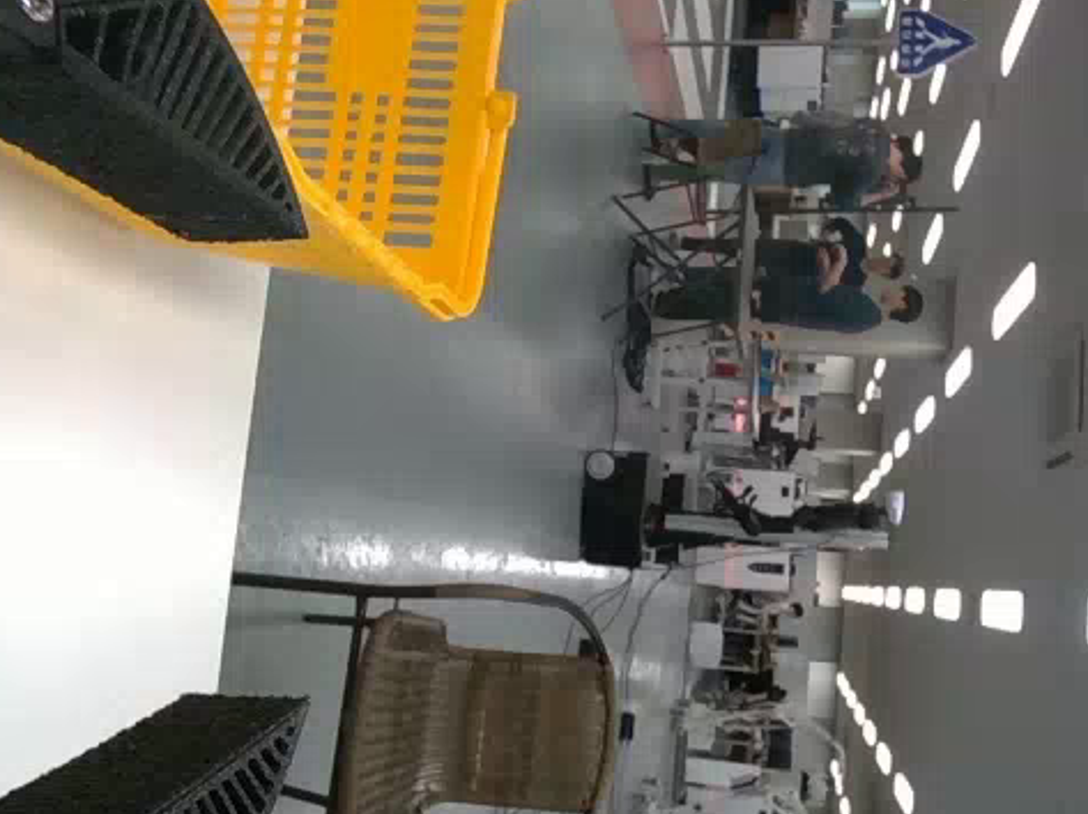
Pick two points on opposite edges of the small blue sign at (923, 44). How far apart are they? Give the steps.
True size ≈ 42.5 cm
Endpoints: (897, 40), (965, 51)
Size in the image = √((965 - 897)² + (51 - 40)²) = 69 px
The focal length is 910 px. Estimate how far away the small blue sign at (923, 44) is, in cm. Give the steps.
Depth = focal length · true size / size in the image = 910 · 42.5 / 69 = 560.5 cm
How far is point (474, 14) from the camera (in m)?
0.534
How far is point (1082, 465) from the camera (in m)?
4.958
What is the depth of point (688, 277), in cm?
582.5
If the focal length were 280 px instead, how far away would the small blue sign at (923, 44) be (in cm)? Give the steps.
Depth = focal length · true size / size in the image = 280 · 42.5 / 69 = 172.5 cm
